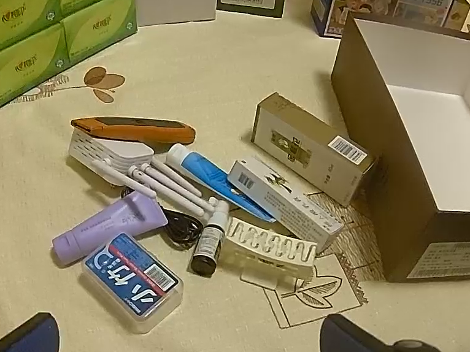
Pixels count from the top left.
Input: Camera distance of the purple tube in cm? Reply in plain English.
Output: In camera coordinates, the purple tube has a depth of 43.8 cm.
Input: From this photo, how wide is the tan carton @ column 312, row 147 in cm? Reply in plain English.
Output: The physical width of the tan carton @ column 312, row 147 comes out to 6.6 cm.
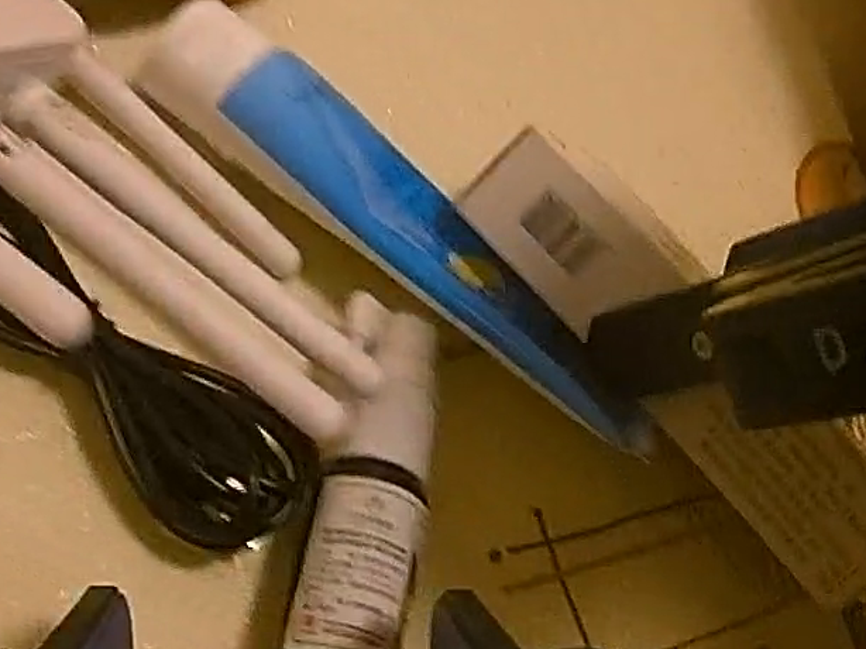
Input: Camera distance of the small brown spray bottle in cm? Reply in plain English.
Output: In camera coordinates, the small brown spray bottle has a depth of 18.5 cm.
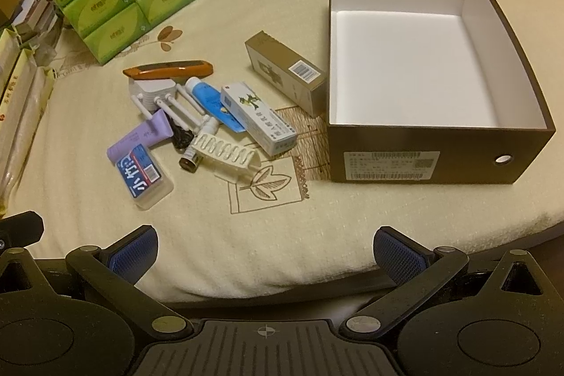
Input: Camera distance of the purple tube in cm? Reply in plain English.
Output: In camera coordinates, the purple tube has a depth of 46.8 cm.
